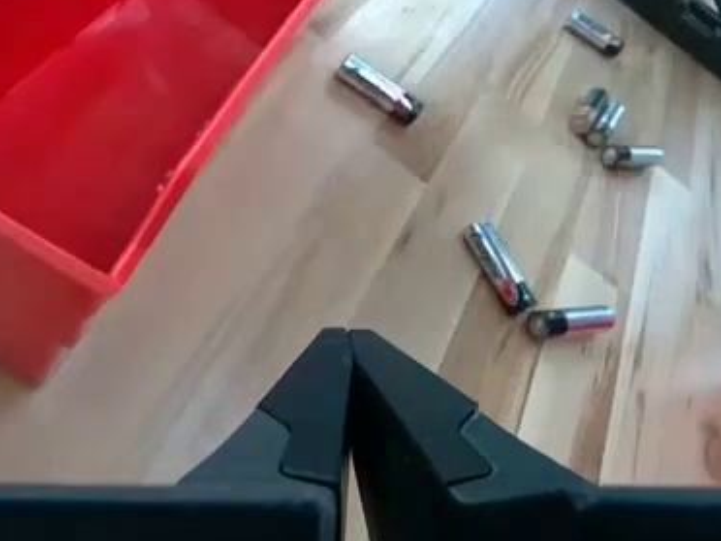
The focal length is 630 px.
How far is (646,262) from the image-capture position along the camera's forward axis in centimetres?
39.6

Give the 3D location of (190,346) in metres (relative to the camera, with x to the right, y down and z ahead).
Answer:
(-0.062, 0.028, 0.226)

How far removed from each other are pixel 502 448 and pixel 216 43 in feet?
0.926

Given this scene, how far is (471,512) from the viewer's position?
0.054 m

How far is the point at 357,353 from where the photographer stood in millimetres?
95

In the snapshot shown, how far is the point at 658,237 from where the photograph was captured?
41.6 centimetres

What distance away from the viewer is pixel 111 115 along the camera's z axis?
252mm

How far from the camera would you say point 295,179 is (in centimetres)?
28.9

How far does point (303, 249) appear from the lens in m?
0.272

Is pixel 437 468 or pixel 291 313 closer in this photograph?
pixel 437 468

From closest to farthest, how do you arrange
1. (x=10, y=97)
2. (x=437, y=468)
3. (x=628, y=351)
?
1. (x=437, y=468)
2. (x=10, y=97)
3. (x=628, y=351)

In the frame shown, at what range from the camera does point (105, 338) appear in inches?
8.33

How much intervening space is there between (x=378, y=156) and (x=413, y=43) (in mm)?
109

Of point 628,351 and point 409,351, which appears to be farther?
point 628,351

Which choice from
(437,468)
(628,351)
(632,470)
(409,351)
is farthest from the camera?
(628,351)

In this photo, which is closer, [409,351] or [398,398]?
[398,398]

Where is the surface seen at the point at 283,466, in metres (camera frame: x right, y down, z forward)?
(-0.008, 0.019, 0.061)

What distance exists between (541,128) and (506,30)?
93 millimetres

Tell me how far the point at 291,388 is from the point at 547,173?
342 millimetres

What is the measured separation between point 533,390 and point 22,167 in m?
0.238

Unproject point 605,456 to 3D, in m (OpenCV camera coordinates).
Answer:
(0.111, 0.085, 0.301)

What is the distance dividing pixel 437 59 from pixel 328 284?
7.72 inches

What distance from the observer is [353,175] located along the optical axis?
309 mm
